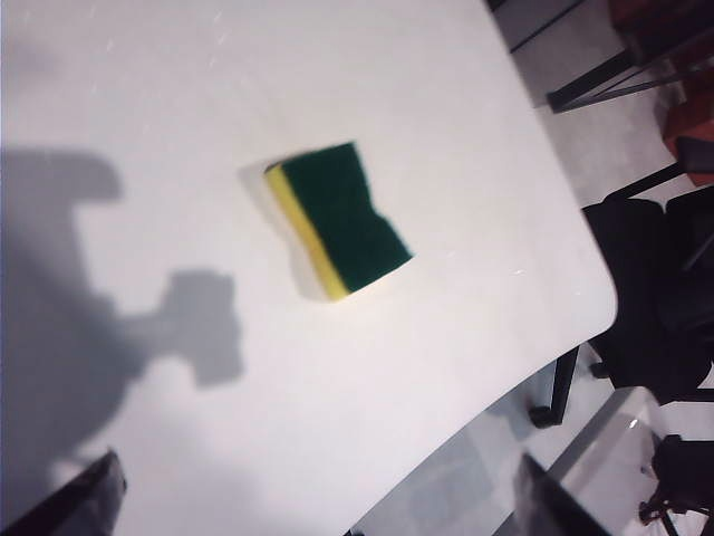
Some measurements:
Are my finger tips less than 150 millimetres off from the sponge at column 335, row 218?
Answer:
no
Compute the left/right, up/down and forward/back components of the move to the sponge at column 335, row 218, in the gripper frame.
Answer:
left 16 millimetres / down 65 millimetres / forward 270 millimetres
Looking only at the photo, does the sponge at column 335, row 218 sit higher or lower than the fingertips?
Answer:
higher
